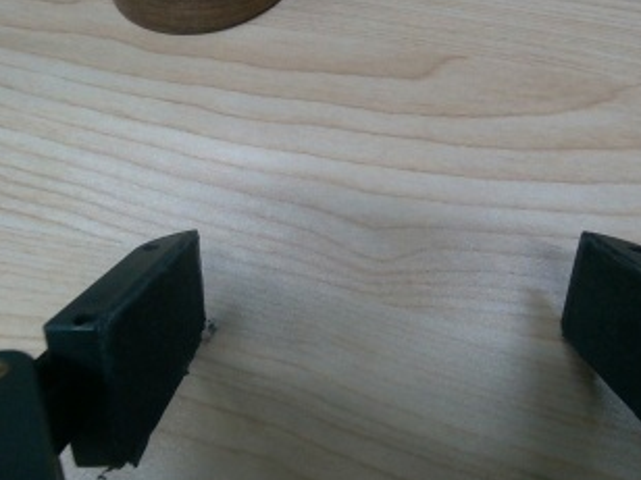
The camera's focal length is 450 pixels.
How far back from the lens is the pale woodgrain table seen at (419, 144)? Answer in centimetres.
12.5cm
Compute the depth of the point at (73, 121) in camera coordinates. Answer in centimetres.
13.7cm
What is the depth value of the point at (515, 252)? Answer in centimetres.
10.7cm
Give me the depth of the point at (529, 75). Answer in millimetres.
134mm
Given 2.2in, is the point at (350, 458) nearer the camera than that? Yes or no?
No
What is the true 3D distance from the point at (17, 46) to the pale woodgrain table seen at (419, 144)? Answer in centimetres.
13.8cm
